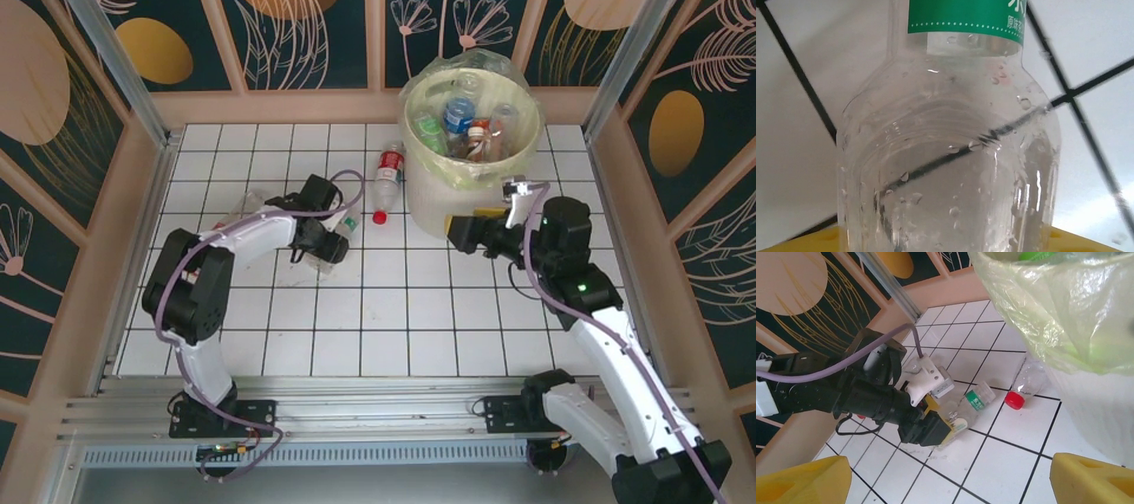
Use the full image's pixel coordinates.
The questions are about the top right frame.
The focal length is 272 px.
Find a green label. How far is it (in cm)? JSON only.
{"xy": [962, 1], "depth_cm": 8.5}
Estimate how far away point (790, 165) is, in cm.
12.3
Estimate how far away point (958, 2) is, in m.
0.086
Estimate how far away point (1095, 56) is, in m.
0.115
